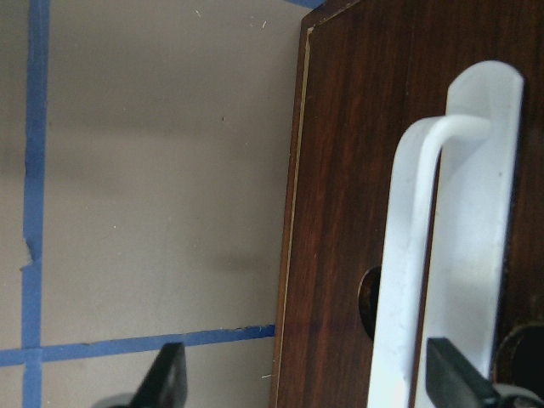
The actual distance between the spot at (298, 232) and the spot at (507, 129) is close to 0.161 m.
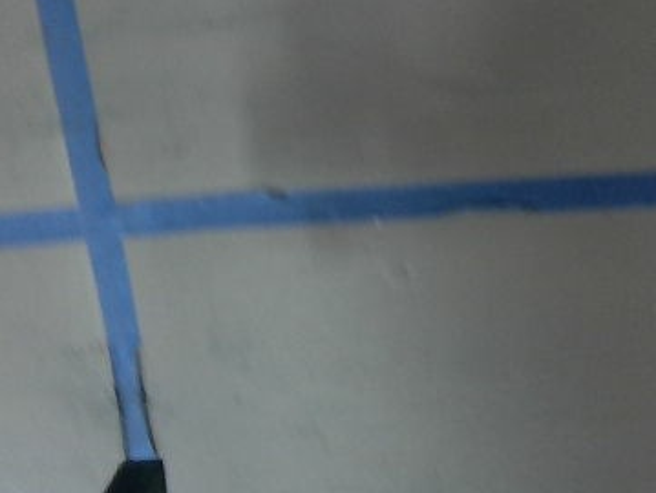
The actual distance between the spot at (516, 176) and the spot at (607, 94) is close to 0.031 m.
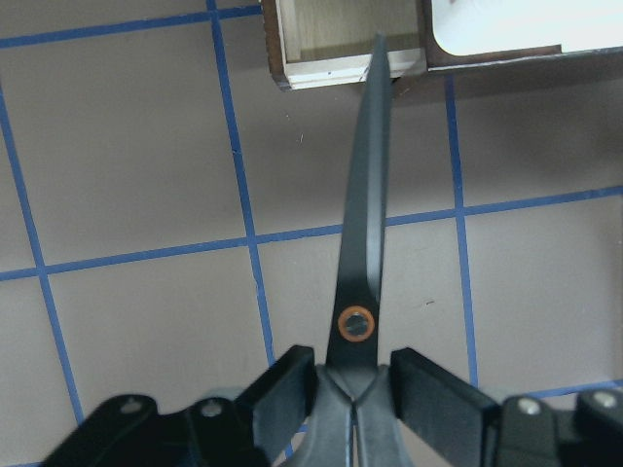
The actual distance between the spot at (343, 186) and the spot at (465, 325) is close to 0.218 m.
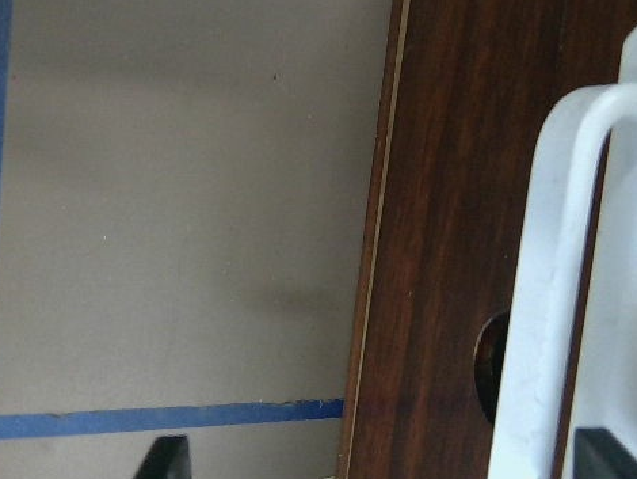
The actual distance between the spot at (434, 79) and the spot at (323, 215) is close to 0.081 m.
